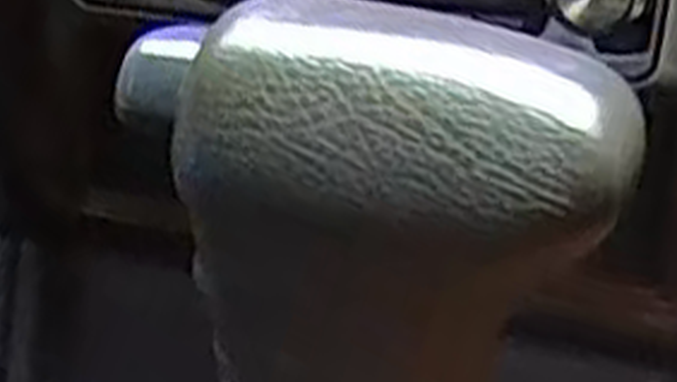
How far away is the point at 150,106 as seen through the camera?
0.848 feet

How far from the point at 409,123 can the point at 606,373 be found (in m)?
0.236

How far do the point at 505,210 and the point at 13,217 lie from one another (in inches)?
11.76

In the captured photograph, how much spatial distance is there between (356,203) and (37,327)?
0.967ft

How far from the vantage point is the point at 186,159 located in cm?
25.1

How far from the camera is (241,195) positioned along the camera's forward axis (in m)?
0.246

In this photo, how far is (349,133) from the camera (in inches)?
9.38

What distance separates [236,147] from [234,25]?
3.1cm

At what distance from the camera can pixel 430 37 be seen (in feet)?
0.841

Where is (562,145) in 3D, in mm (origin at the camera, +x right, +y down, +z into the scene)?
(35, -7, 231)

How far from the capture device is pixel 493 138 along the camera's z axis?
0.233m

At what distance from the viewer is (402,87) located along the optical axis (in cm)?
23.9

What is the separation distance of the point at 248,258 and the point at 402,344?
30mm

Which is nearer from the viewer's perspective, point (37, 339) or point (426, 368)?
point (426, 368)

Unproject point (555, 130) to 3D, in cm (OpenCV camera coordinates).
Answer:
(3.4, -0.9, 23.4)

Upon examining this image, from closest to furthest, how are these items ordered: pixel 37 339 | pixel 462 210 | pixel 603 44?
1. pixel 462 210
2. pixel 603 44
3. pixel 37 339

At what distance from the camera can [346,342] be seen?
0.253 m

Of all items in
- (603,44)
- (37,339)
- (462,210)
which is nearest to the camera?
(462,210)

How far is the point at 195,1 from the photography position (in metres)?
0.424

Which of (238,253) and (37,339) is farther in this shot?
(37,339)

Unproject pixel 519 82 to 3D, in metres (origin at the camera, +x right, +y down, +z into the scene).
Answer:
(0.030, -0.018, 0.246)

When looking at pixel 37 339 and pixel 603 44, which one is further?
pixel 37 339
